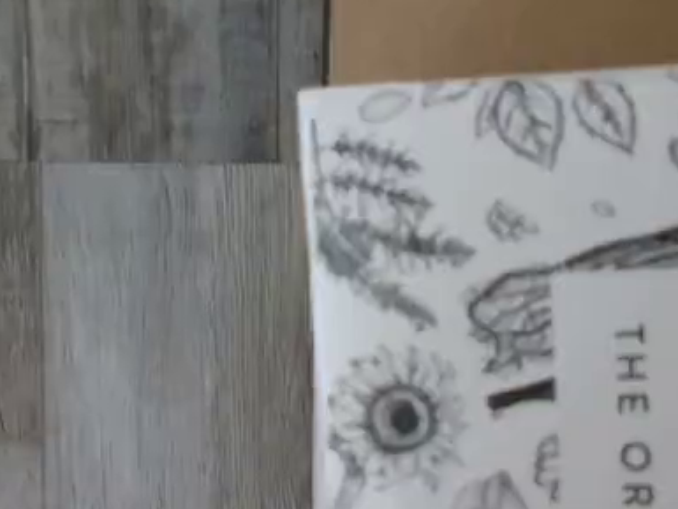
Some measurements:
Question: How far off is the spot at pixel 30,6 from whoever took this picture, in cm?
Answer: Roughly 36.7 cm.

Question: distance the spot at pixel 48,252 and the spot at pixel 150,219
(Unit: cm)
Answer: Close to 3.7 cm.

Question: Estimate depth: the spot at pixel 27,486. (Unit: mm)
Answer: Approximately 362 mm.

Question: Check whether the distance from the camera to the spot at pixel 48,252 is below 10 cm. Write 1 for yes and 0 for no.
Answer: 0

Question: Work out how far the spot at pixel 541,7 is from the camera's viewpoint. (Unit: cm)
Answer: Somewhere near 29.4 cm.

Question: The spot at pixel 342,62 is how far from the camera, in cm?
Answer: 29.5 cm.

